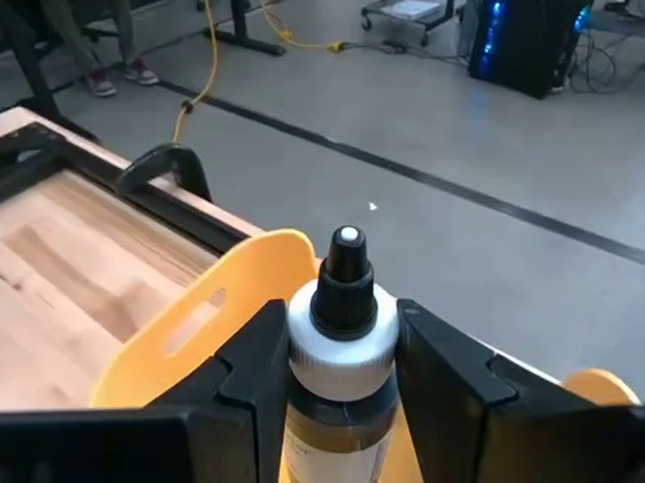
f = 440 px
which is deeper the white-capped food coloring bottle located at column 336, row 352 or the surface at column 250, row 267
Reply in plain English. In terms of distance to the camera, between the white-capped food coloring bottle located at column 336, row 352 and the surface at column 250, row 267 the larger belongs to the surface at column 250, row 267.
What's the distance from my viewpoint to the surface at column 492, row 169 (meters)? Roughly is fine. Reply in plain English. The image puts the surface at column 492, row 169 at a depth of 1.9 metres.
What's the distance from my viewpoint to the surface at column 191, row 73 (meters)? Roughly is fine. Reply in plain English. The surface at column 191, row 73 sits 2.7 metres from the camera.
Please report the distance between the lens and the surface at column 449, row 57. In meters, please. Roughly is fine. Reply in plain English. Judging by eye, the surface at column 449, row 57 is 2.8 metres from the camera.
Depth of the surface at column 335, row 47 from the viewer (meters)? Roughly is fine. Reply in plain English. The camera is separated from the surface at column 335, row 47 by 2.9 metres.
